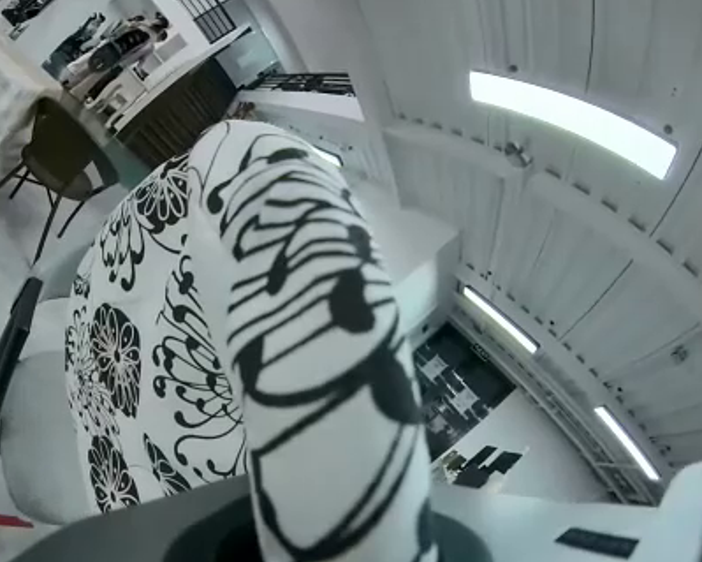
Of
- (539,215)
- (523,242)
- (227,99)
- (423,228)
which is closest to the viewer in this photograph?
(539,215)

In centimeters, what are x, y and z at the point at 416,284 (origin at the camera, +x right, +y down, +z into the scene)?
(84.6, 3.6, 345.4)

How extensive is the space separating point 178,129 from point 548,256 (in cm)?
544.4

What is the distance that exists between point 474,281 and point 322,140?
3.43m

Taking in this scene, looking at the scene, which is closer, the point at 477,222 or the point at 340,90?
the point at 477,222

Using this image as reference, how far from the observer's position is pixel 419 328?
4616 mm

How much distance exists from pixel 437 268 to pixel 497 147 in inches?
70.44

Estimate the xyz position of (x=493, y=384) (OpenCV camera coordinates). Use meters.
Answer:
(2.708, 1.846, 4.476)

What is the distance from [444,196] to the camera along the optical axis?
124.82 inches

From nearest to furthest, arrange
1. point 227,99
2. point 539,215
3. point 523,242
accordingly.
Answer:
point 539,215 < point 523,242 < point 227,99

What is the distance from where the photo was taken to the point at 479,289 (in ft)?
11.99

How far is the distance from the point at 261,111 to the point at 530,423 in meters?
8.11

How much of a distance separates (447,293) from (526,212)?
2.25m

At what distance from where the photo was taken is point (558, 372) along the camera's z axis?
322.0 cm

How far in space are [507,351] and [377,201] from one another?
3280 millimetres

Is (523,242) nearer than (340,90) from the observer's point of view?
Yes

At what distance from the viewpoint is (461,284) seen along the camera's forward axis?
13.768 feet

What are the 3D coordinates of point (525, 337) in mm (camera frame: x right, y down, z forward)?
(2017, 585, 2778)

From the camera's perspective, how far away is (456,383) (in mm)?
4715

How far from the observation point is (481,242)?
3.18 m

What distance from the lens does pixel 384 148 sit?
9.908 ft

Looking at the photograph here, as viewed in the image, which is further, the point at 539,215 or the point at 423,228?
the point at 423,228

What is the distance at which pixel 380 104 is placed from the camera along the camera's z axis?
2.62 meters
